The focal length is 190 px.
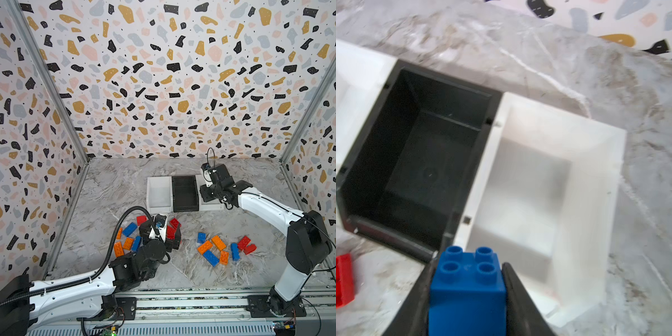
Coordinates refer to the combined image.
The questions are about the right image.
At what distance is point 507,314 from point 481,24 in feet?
1.200

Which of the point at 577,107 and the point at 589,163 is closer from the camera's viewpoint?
the point at 589,163

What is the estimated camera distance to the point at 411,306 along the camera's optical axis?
6.1 cm

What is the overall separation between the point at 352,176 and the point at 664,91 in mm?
424

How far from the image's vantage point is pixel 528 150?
262 mm

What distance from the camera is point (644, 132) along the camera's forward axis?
301 millimetres

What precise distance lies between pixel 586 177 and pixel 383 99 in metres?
0.225

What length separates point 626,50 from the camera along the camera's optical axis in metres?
0.336

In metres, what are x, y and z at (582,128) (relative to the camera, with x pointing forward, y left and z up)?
(0.198, -0.073, 0.036)

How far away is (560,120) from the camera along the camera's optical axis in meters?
0.196

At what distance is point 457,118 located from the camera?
0.812ft

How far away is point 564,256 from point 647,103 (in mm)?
245

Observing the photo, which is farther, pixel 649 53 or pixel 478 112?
pixel 649 53

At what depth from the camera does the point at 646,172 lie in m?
0.286

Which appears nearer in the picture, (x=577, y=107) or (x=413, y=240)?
(x=413, y=240)

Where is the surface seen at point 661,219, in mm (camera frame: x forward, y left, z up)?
(272, -187, -59)

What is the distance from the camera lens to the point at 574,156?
25.0cm
